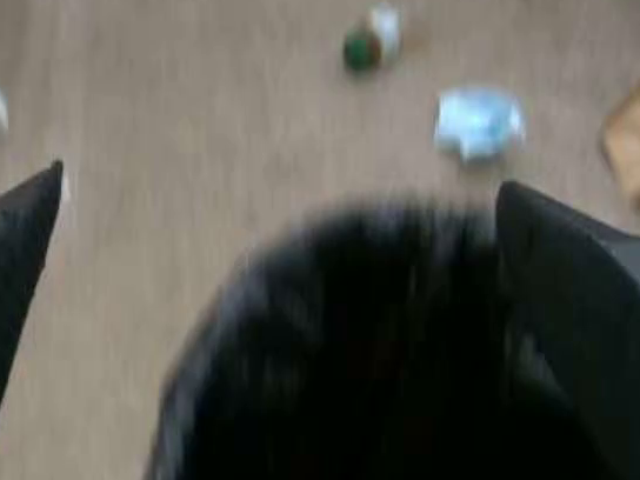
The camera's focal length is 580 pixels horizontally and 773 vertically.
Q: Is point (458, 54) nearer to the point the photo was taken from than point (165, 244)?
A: No.
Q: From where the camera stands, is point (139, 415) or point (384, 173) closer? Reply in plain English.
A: Should be point (139, 415).
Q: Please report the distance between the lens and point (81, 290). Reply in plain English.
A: Its depth is about 0.576m.
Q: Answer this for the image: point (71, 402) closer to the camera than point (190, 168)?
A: Yes.
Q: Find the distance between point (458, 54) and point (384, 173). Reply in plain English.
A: About 0.283m apart.
